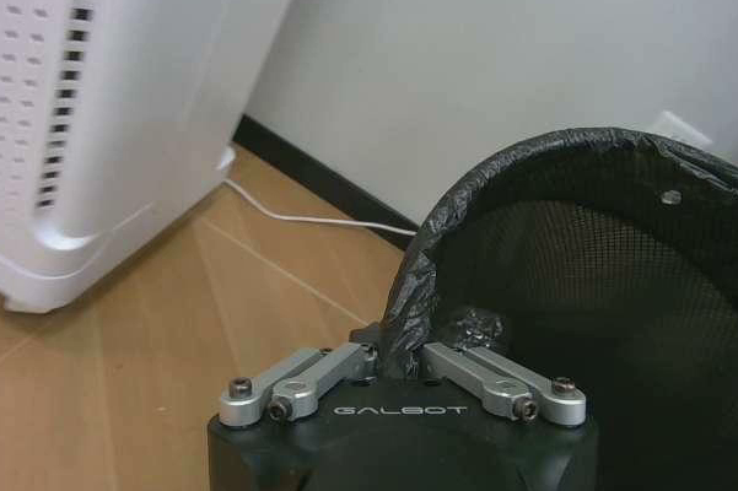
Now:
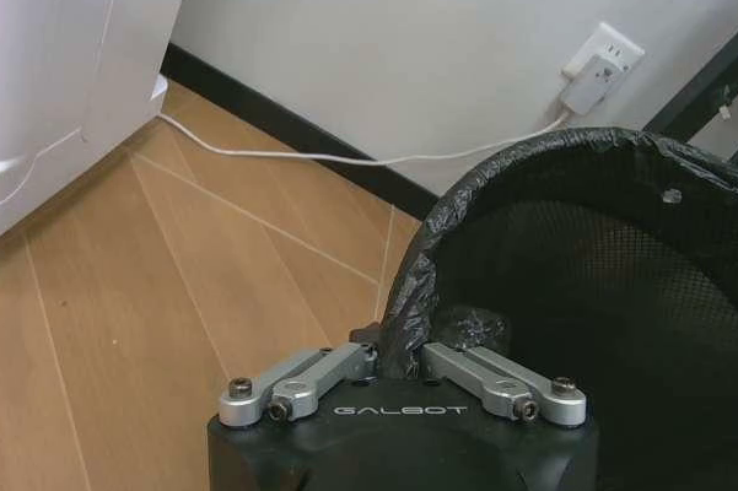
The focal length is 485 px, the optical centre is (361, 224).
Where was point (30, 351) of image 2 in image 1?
[84, 412]
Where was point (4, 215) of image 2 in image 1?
[77, 282]
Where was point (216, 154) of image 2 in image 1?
[273, 218]
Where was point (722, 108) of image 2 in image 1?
out of view
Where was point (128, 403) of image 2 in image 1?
[168, 472]
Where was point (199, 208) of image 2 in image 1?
[252, 273]
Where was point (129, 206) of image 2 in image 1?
[188, 269]
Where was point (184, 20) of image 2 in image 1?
[254, 91]
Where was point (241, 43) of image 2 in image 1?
[305, 114]
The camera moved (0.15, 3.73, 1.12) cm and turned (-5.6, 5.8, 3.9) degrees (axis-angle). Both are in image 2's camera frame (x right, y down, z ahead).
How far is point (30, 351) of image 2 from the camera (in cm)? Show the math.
Match in image 1: (84, 412)
Lens distortion: small
Without the rotation = (84, 412) rotated by (5.6, -5.8, -3.9) degrees = (39, 390)
Shift in y = 390 − 351 = 39 px
Pixels from centre = 390 − 224 = 166 px
Depth = (focal length × move down − pixels from centre × move ahead) ÷ shift = (485 × 3.73 − 166 × 1.12) ÷ 39 = (1809.05 − 185.92) ÷ 39 = 1623.13 ÷ 39 = 41.6 cm
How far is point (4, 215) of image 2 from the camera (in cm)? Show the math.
Match in image 1: (77, 282)
Lens distortion: small
Without the rotation = (77, 282) rotated by (5.6, -5.8, -3.9) degrees = (13, 259)
Shift in y = 259 − 215 = 44 px
Pixels from centre = 259 − 224 = 35 px
Depth = (focal length × move down − pixels from centre × move ahead) ÷ shift = (485 × 3.73 − 35 × 1.12) ÷ 44 = (1809.05 − 39.2) ÷ 44 = 1769.85 ÷ 44 = 40.2 cm
